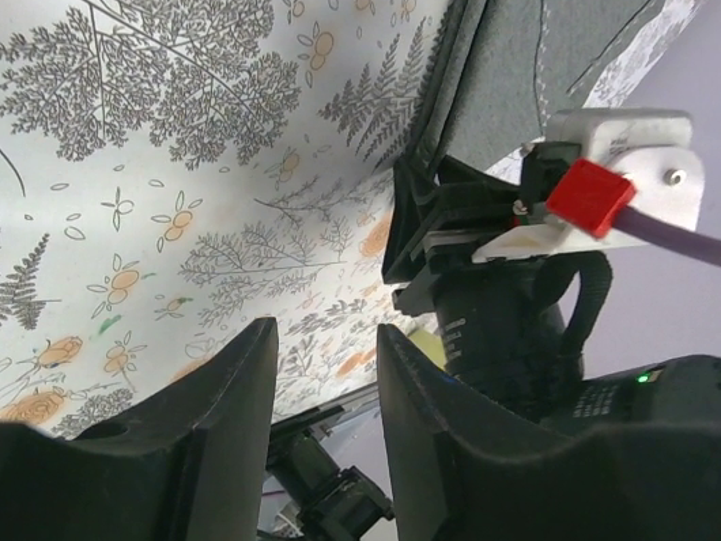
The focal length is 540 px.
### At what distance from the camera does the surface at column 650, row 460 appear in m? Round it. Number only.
0.03

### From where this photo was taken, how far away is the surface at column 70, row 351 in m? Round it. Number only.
0.23

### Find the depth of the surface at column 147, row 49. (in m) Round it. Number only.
0.16

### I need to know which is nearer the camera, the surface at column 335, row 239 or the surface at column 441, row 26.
surface at column 441, row 26

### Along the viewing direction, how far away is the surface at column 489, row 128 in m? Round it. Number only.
0.39

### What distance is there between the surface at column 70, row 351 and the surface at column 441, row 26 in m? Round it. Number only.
0.24

